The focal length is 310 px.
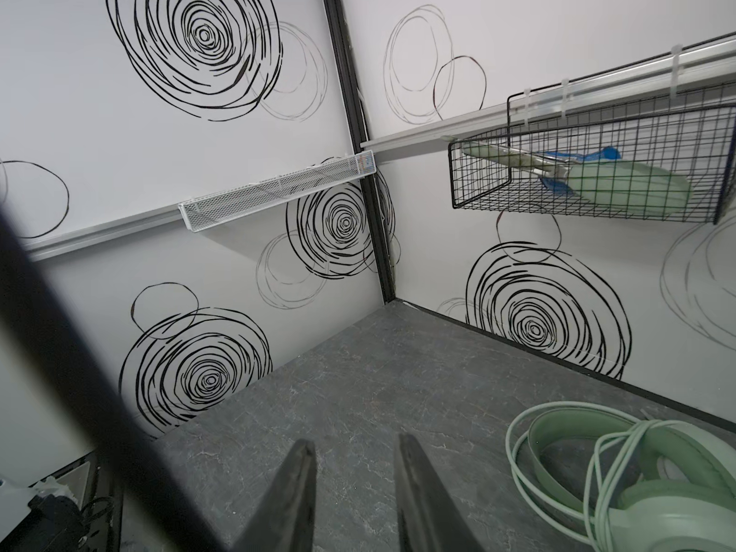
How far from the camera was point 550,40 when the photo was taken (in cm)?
45.7

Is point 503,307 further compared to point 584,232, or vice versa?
point 503,307

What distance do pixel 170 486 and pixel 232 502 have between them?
0.132m

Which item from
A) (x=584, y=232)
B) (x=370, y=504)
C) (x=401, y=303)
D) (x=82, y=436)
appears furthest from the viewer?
(x=401, y=303)

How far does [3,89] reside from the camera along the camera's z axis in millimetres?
451

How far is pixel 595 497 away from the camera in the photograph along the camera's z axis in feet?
1.039

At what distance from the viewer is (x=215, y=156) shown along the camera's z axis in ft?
2.110

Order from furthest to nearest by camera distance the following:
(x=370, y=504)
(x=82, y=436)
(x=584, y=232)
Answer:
1. (x=82, y=436)
2. (x=584, y=232)
3. (x=370, y=504)

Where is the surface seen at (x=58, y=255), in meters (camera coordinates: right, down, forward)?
(-0.551, -0.034, 0.519)

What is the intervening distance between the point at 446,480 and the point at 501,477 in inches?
2.80

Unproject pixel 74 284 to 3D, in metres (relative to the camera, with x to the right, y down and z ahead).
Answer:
(-0.541, 0.015, 0.539)

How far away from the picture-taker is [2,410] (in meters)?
0.510

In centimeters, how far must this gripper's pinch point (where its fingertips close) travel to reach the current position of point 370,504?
39.8

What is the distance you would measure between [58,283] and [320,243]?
531mm

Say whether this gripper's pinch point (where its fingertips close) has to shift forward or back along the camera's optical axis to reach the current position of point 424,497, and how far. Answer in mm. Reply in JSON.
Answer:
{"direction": "back", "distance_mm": 26}

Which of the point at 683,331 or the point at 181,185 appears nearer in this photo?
the point at 683,331

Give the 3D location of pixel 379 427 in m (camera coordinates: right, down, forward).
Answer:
(0.017, 0.241, 0.526)

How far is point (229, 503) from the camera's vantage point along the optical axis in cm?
45.1

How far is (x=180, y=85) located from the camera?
0.587 metres

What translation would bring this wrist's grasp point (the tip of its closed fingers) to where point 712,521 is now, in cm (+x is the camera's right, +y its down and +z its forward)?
(27.9, 13.2, 16.4)

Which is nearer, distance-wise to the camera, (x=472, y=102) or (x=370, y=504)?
(x=370, y=504)

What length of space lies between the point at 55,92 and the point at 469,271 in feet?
2.781

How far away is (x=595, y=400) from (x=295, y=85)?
32.78 inches

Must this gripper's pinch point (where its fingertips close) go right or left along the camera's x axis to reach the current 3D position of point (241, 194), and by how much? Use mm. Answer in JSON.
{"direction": "left", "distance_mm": 267}

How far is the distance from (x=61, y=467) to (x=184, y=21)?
84.5 cm

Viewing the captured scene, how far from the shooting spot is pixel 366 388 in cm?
61.3

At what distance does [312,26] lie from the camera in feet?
2.376
